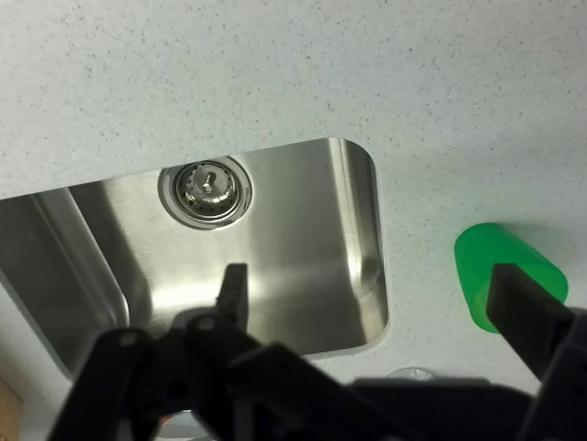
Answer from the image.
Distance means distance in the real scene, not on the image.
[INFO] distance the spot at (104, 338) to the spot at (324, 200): 487 millimeters
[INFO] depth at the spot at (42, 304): 503 millimeters
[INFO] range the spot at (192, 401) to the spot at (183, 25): 285 millimeters
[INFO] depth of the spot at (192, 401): 116 millimeters
